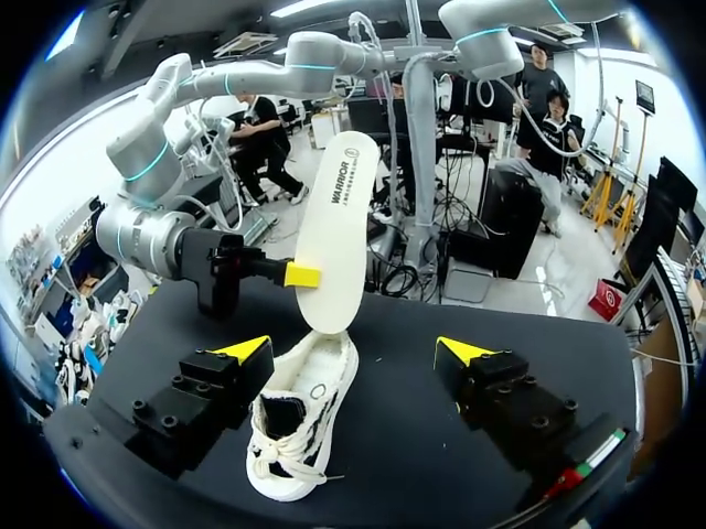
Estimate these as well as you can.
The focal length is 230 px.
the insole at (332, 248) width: 8 centimetres.
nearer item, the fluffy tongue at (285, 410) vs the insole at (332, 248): The fluffy tongue.
